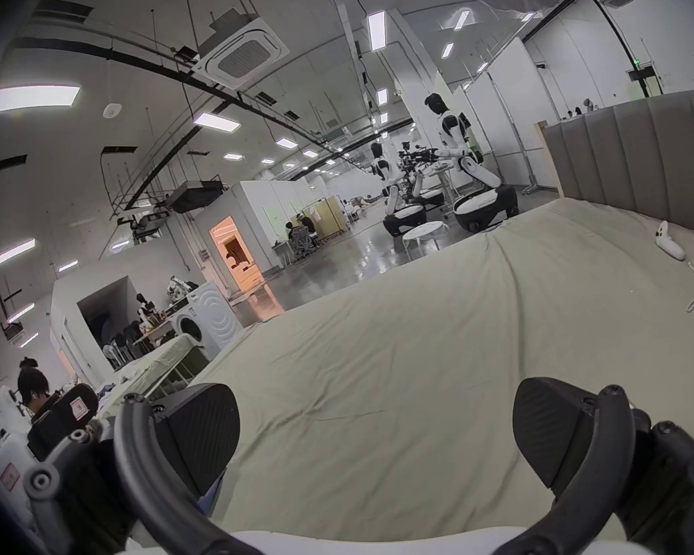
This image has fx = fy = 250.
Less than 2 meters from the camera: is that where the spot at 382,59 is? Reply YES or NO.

NO

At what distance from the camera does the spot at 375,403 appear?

about 0.440 meters

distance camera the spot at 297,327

about 1.043 meters

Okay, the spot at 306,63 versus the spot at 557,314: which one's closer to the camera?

the spot at 557,314

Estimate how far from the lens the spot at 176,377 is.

about 1.850 meters

